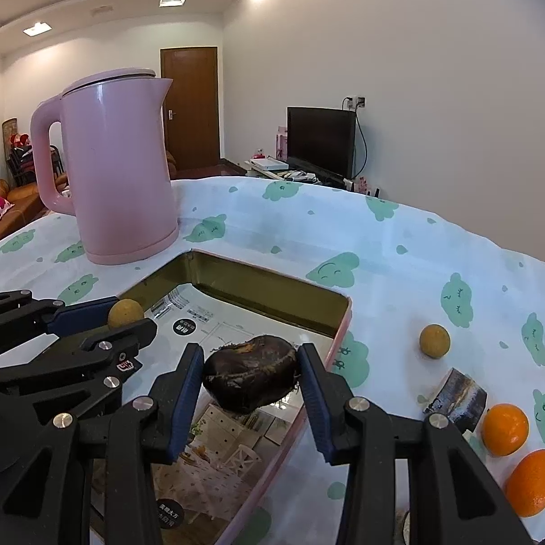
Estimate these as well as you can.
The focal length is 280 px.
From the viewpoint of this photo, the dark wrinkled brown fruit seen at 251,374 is 9.9 cm away.
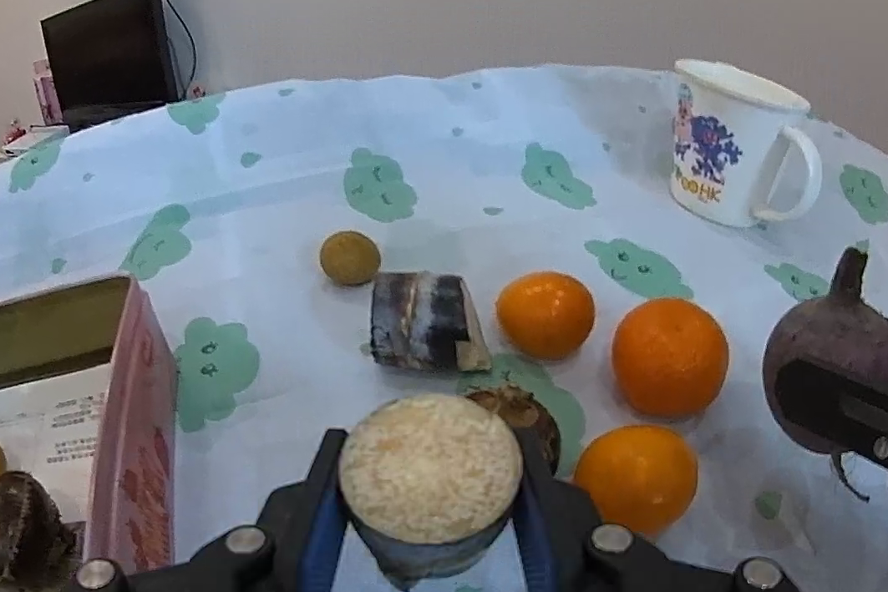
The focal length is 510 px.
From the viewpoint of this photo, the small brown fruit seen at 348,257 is 23.9 cm away.
